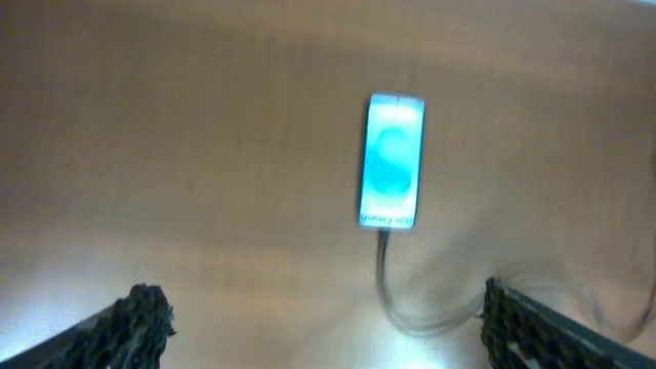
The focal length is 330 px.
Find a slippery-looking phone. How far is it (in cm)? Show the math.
Position in the image: (395, 116)
Endpoints: (387, 226), (397, 95)
Apparent span = √((397 - 387)² + (226 - 95)²) = 131 px
Real span ≈ 17.2 cm
Distance from the camera = focal length × real span / apparent span = 330 × 17.2 / 131 = 43.3 cm
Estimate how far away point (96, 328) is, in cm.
6.8
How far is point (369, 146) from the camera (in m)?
0.425
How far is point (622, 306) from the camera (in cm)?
48.6
